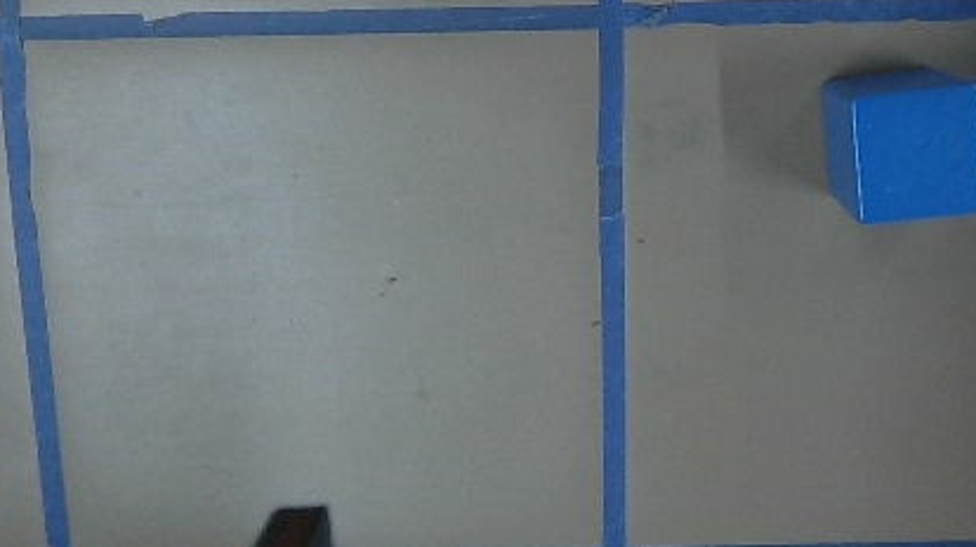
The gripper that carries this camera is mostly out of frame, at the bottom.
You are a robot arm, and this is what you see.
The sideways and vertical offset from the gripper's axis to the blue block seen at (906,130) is 10.7 cm right and 3.0 cm up.
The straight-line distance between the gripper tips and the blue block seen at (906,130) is 27.0 cm.
